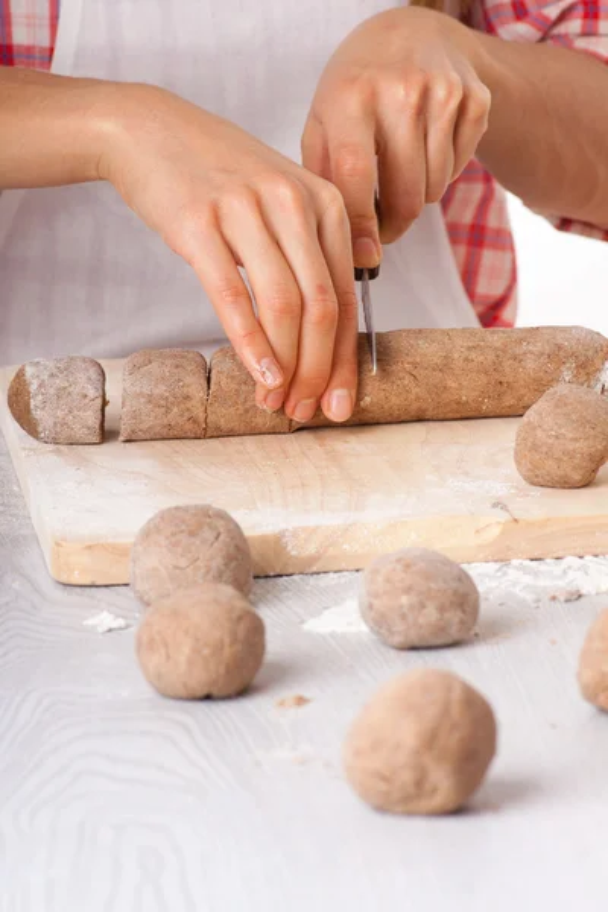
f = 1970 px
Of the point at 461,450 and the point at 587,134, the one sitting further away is the point at 587,134.
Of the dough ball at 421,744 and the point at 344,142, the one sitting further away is the point at 344,142.
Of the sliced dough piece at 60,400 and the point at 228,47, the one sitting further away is the point at 228,47.
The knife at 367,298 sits 0.910 meters from the camera.
